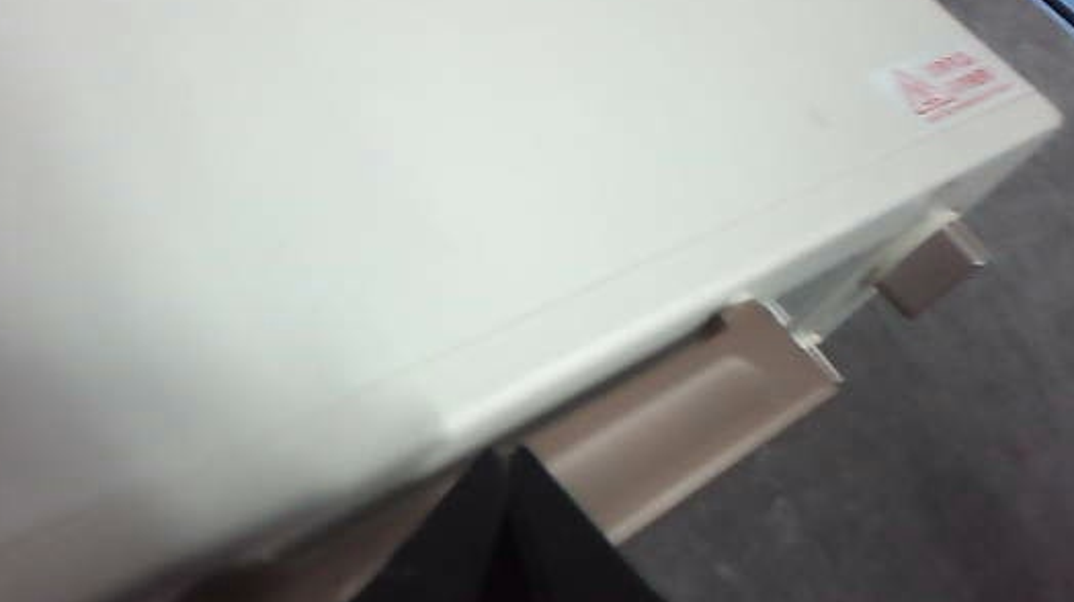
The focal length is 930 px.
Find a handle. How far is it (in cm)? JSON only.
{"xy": [697, 422], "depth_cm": 18.2}
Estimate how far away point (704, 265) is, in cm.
19.6
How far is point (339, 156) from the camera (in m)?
0.180
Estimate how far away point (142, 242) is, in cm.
15.5
